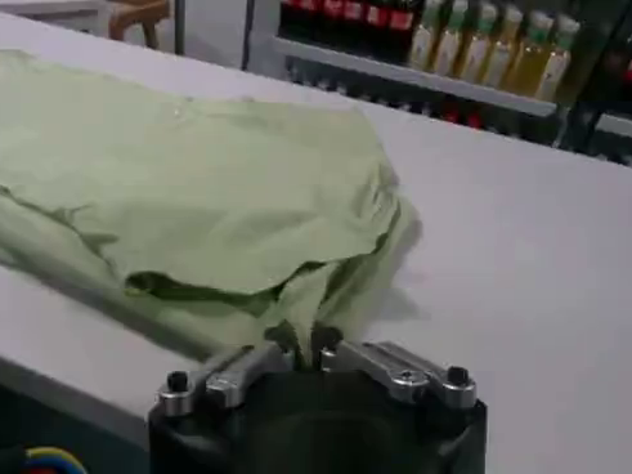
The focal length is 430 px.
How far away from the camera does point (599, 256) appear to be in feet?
1.28

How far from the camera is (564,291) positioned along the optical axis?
1.101ft

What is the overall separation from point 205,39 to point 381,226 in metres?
2.00

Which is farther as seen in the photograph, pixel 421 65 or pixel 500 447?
pixel 421 65

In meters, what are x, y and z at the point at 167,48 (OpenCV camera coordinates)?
(-0.739, -0.937, 2.092)

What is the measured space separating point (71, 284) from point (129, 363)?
7.6cm

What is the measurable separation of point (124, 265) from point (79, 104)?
1.006 ft

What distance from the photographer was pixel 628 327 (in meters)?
0.31

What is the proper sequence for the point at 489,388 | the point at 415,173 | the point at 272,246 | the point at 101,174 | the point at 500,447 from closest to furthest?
the point at 500,447 → the point at 489,388 → the point at 272,246 → the point at 101,174 → the point at 415,173

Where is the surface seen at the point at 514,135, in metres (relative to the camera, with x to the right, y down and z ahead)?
(0.646, -0.330, 1.432)

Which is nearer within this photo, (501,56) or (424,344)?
(424,344)

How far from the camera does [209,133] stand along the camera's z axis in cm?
45.3

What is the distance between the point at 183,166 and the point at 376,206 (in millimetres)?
178

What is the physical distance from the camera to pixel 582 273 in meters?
0.36

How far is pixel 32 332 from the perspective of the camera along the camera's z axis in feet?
0.72

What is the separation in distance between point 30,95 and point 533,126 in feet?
4.52

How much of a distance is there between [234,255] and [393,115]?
42.8 centimetres

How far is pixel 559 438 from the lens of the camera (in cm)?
22.1

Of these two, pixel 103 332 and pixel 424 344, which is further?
pixel 424 344

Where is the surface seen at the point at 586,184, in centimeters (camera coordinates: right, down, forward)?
(32.9, -6.3, 53.6)

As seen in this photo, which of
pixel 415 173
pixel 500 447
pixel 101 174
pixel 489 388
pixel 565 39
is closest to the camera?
pixel 500 447

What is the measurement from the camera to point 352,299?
0.931 ft

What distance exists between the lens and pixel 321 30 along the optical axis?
1344mm
